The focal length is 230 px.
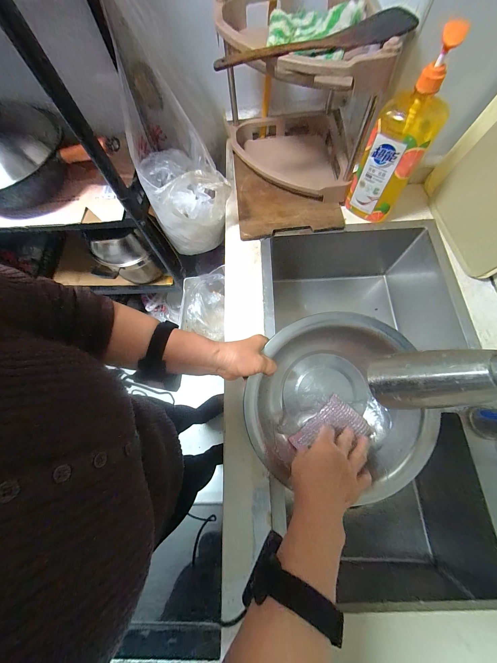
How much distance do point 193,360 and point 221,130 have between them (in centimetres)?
74.0

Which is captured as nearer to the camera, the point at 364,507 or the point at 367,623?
the point at 367,623

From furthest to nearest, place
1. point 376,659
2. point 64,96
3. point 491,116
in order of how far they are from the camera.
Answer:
point 491,116, point 64,96, point 376,659

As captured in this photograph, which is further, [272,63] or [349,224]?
[349,224]

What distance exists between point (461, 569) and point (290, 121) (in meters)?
1.127

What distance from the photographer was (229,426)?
44.6 centimetres

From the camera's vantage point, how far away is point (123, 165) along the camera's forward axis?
633 millimetres

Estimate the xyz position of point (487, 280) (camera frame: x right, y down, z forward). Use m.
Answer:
(0.530, -0.113, 0.508)

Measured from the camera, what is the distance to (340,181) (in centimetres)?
55.8

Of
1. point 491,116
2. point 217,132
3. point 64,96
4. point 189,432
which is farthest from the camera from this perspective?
point 189,432

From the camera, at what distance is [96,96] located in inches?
28.45

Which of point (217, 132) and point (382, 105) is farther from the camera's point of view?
point (217, 132)

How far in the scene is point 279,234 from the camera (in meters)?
0.574

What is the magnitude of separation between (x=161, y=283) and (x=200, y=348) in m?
0.727

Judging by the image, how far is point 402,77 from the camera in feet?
1.422

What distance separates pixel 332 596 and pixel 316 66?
0.705 m

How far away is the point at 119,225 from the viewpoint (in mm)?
622

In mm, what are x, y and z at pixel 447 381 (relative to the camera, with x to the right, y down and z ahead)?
(148, 38, 171)

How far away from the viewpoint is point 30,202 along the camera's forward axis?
605mm

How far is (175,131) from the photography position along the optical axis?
2.069ft

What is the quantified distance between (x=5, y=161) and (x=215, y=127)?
54.6 centimetres

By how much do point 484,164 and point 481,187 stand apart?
0.043m

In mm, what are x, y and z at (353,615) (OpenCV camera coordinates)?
(150, 407, 327)
